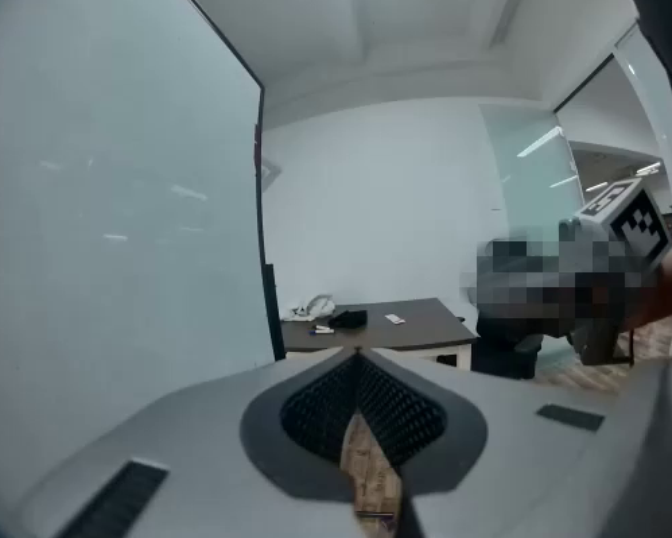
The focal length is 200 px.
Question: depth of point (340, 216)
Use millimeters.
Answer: 1712 millimeters or so.

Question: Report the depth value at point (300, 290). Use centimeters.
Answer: 187.5 centimeters from the camera.

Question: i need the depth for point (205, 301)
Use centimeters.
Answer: Depth: 35.0 centimeters.

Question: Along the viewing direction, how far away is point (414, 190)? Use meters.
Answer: 1.525 meters from the camera.

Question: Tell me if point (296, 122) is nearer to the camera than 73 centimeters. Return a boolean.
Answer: False

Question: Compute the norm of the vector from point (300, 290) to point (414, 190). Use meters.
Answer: Roughly 1.332 meters in a straight line.

